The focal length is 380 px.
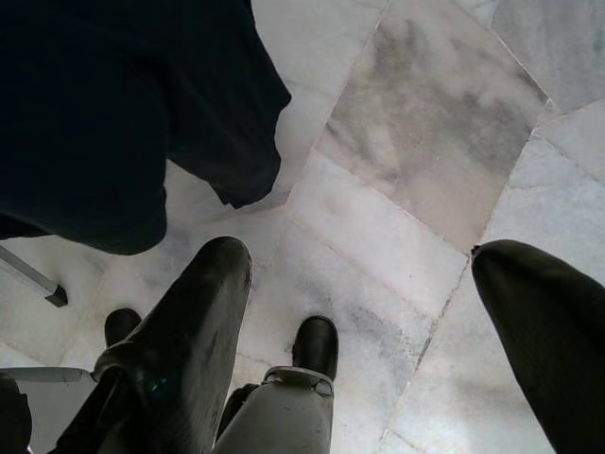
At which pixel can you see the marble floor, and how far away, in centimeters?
(445,131), 62.9 centimeters

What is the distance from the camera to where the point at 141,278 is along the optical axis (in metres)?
0.634

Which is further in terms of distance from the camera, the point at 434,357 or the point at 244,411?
the point at 434,357

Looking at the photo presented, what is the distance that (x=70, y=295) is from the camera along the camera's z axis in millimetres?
638

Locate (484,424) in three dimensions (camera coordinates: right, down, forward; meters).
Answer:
(0.280, 0.316, 0.581)

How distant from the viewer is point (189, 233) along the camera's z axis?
2.104 ft

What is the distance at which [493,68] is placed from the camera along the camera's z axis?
0.632 metres

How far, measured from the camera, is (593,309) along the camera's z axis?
65 millimetres

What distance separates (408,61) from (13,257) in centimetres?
75.7

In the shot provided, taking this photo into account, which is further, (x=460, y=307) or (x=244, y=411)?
(x=460, y=307)

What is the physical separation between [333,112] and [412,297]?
334mm

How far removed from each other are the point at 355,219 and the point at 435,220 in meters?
0.129

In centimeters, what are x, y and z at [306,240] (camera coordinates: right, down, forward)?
(0.6, 3.4, 62.9)

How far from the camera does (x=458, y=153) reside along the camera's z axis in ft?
2.048

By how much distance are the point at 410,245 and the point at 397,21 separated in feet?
1.263

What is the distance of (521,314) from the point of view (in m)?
0.080

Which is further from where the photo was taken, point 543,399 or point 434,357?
point 434,357

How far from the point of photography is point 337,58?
653 millimetres
